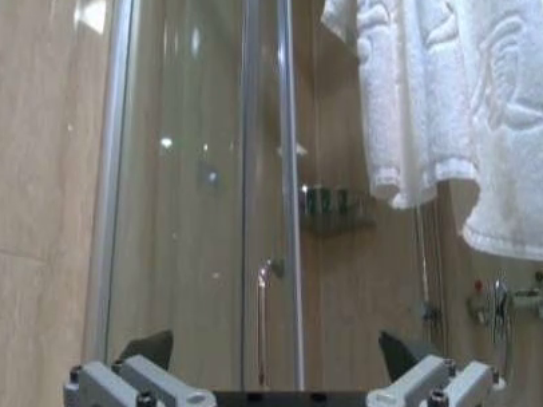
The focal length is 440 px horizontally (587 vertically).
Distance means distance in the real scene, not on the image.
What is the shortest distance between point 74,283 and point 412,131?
2.153 feet

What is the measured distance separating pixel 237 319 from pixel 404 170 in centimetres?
27.3

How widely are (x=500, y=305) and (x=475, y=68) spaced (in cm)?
73.2

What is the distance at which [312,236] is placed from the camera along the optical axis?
1.503m

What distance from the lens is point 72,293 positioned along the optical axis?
0.820 metres

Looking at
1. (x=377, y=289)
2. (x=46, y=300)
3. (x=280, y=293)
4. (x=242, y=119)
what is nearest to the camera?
(x=280, y=293)

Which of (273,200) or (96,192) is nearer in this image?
(273,200)

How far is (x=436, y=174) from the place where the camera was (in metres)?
0.478

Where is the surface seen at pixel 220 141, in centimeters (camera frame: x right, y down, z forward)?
(-8.5, -7.7, 71.1)

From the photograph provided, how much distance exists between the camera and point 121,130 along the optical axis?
91.5 cm

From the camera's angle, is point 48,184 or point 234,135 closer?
point 234,135

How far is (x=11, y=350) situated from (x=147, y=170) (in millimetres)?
335

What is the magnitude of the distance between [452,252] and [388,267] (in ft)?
0.702

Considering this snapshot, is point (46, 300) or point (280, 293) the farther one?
point (46, 300)

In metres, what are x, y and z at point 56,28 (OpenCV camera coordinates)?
(-0.444, -0.271, 0.875)

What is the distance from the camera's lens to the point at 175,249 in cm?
73.9

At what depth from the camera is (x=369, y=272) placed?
57.00 inches

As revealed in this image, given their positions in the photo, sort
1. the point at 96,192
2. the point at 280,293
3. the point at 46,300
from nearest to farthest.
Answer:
the point at 280,293 < the point at 46,300 < the point at 96,192

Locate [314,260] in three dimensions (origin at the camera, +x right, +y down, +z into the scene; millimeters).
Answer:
(149, 148, 1527)

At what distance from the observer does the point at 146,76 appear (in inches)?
37.22

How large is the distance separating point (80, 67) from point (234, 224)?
49.6 cm

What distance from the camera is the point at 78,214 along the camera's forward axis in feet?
2.799

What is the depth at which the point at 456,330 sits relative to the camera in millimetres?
1230
